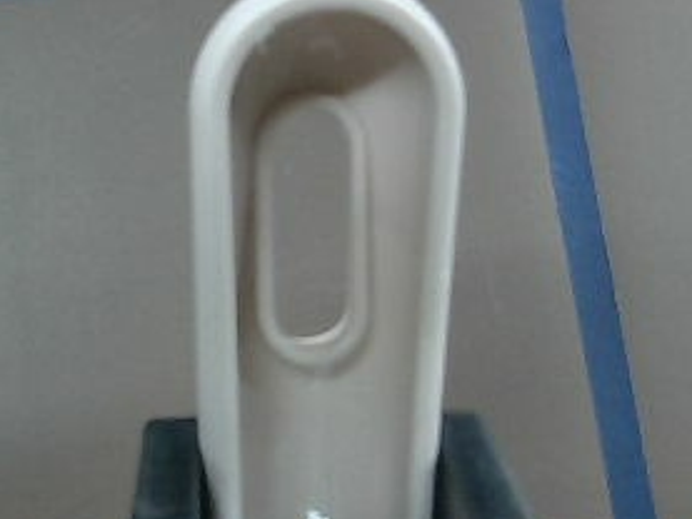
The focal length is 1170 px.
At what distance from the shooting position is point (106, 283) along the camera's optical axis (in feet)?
0.827

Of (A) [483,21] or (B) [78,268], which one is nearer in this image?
(B) [78,268]

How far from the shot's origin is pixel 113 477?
0.814ft

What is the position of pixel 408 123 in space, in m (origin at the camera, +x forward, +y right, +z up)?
(0.142, 0.007, 0.017)

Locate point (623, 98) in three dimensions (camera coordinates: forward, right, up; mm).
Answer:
(281, 65, 38)

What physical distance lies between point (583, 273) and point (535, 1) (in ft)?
0.214

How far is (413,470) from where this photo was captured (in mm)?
150

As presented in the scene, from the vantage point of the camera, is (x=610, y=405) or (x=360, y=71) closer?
(x=360, y=71)

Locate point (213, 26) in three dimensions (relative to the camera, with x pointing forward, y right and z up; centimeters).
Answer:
(26.4, -3.0, 5.3)

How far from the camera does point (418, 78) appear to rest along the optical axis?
0.139 m

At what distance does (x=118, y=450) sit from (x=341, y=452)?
4.09 inches

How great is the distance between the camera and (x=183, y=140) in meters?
0.259

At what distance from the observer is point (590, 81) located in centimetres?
27.9

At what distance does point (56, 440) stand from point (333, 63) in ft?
0.448

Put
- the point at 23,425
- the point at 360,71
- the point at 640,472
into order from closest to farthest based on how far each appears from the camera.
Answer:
the point at 360,71 < the point at 23,425 < the point at 640,472

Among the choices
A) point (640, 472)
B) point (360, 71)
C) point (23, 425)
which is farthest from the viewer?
point (640, 472)

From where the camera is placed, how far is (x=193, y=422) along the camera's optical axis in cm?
15.5

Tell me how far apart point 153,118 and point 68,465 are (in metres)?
0.078

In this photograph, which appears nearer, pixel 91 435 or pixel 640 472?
pixel 91 435

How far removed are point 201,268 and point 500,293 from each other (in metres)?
0.142

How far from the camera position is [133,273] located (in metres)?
0.254

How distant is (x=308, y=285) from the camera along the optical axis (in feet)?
0.845

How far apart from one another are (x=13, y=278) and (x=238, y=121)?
0.126 m
